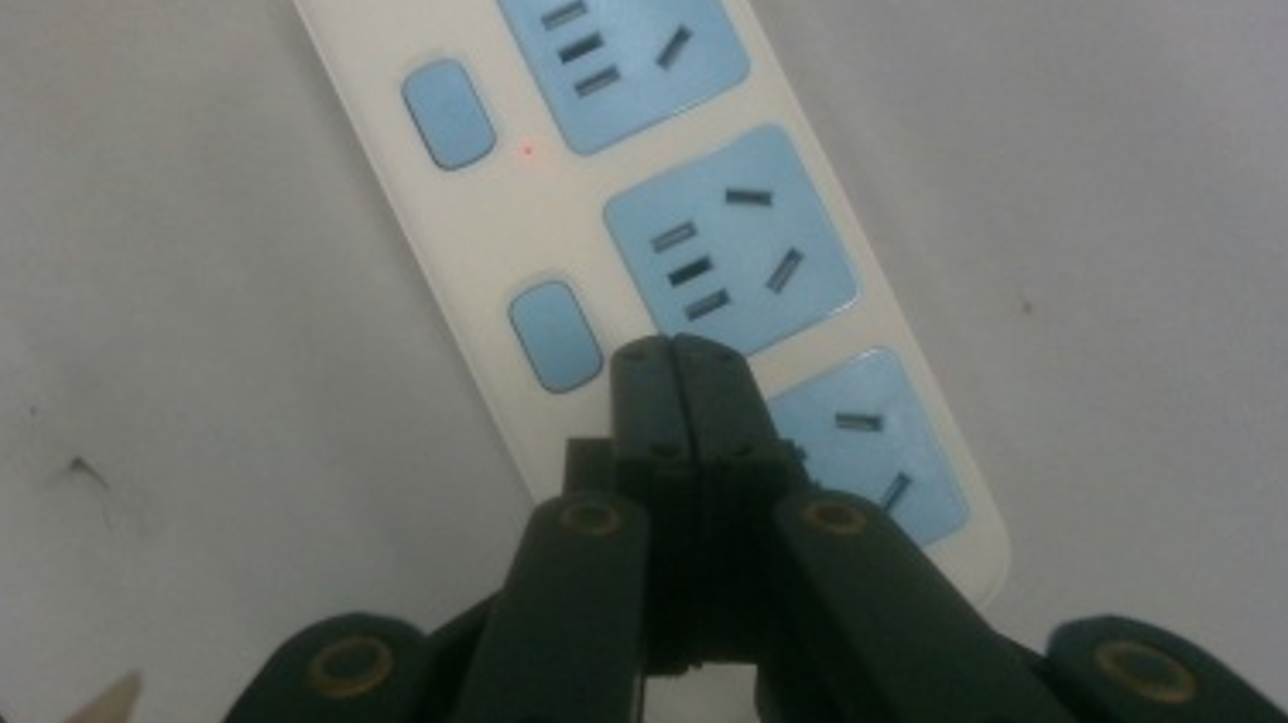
If this photo were cut into a left photo and a right photo, which one, left or right, would the blue switch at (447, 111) mostly fit into?

Left.

In normalised coordinates running from -1 at the left edge to +1 at the right edge, is the blue switch's horizontal coordinate negative or positive?

Negative.

